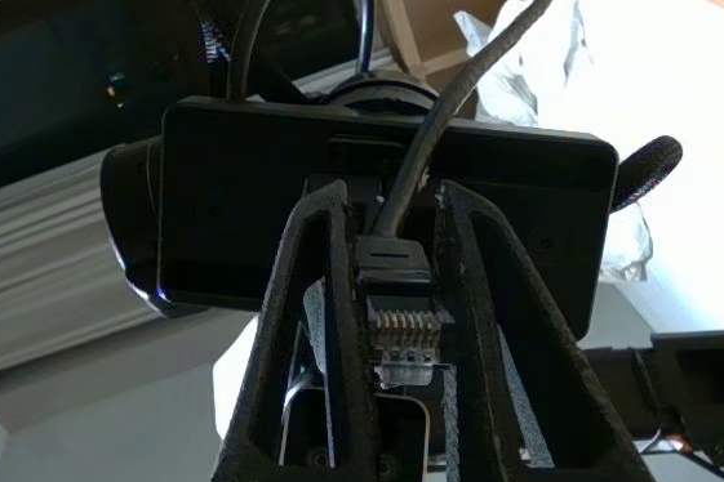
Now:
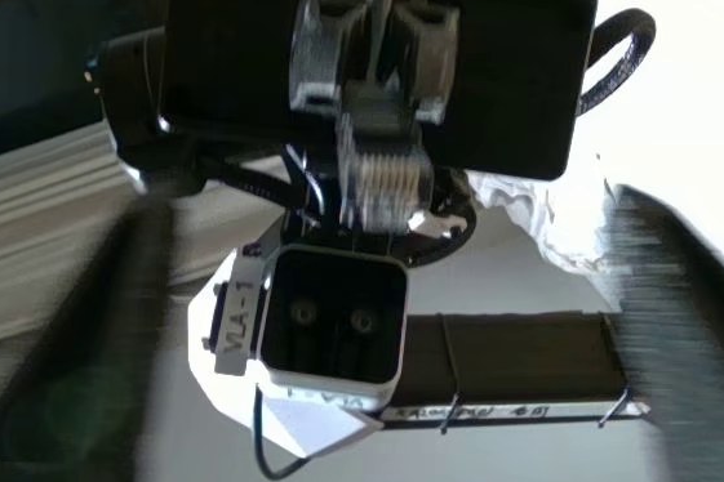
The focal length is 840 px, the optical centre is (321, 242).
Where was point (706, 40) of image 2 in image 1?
out of view
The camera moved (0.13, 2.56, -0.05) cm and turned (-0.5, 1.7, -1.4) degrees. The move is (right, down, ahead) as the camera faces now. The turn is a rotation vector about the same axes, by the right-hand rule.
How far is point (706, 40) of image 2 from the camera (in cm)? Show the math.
Match in image 1: out of view, so can't triangulate
Depth: about 155.8 cm
